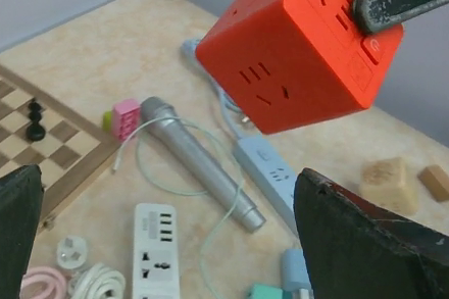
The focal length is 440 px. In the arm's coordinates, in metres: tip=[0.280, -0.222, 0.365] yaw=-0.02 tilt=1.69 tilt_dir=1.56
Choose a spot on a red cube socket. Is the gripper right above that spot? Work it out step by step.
Red cube socket: at (295, 51)
Going straight down, the gripper lands: below the image
Error right in the image: about 0.051 m
Error up in the image: about 0.053 m
Image right, in the arm's axes = (cos(yaw), sin(yaw)) = (cos(-0.02), sin(-0.02)) = (1.000, -0.020)
Image up, in the arm's axes = (-sin(yaw), cos(yaw)) = (0.020, 1.000)
Move = error right * image right + error up * image up = 0.051 * (1.000, -0.020) + 0.053 * (0.020, 1.000) = (0.052, 0.052) m
Goal = tip + move = (0.280, -0.222) + (0.052, 0.052) = (0.332, -0.170) m
Length of the move = sqrt(0.052^2 + 0.052^2) = 0.074 m
Lined up (within 0.02 m)? 0.074 >= 0.02, so no
